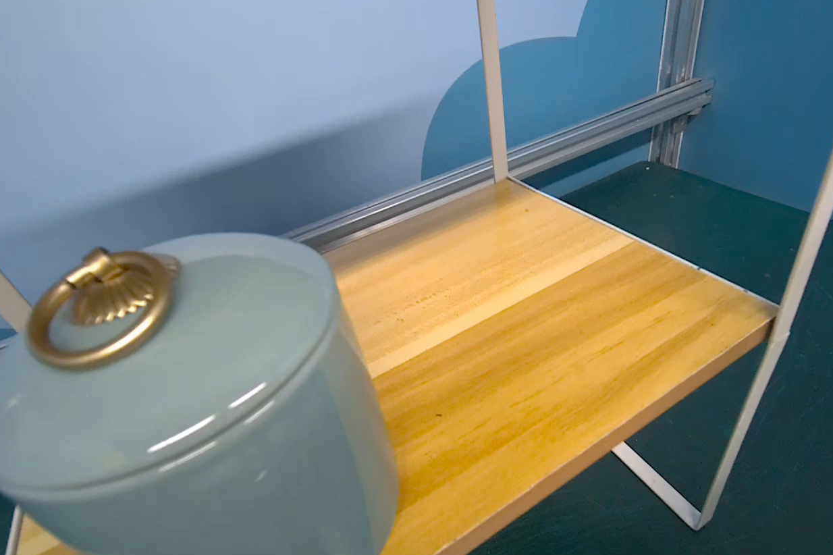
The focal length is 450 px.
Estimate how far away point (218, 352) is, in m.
0.080
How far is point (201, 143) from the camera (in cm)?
42.2
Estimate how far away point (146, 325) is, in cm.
7.9
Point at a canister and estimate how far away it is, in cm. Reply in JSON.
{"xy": [187, 420], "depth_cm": 7.3}
